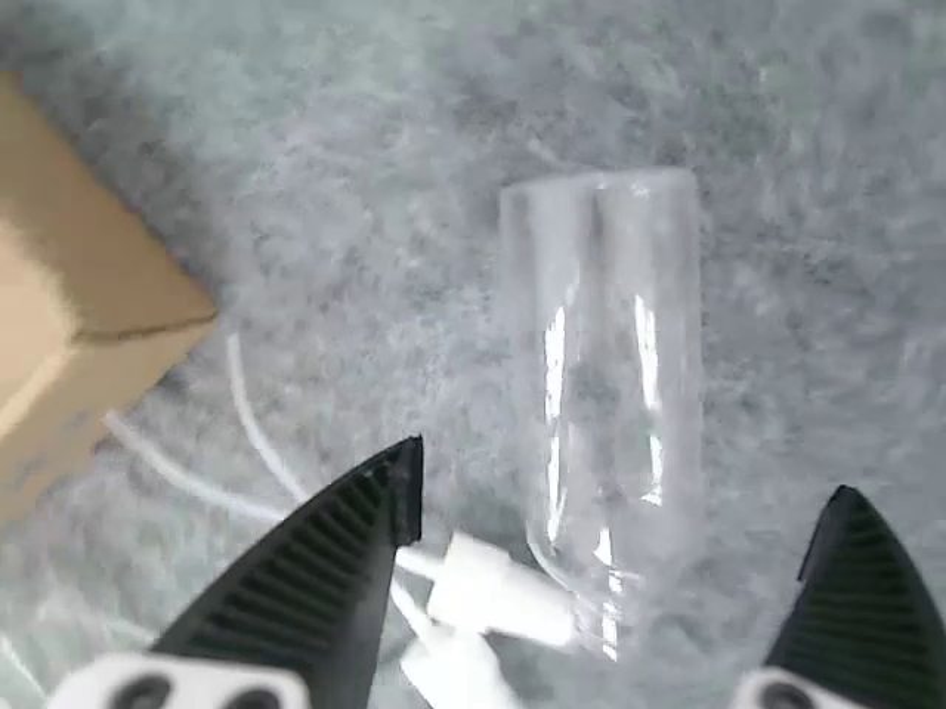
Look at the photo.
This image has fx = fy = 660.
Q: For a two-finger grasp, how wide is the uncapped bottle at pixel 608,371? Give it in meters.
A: about 0.049 m
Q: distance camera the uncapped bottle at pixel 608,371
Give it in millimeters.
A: about 176 mm
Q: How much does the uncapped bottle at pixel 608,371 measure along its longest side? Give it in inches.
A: about 5.2 in
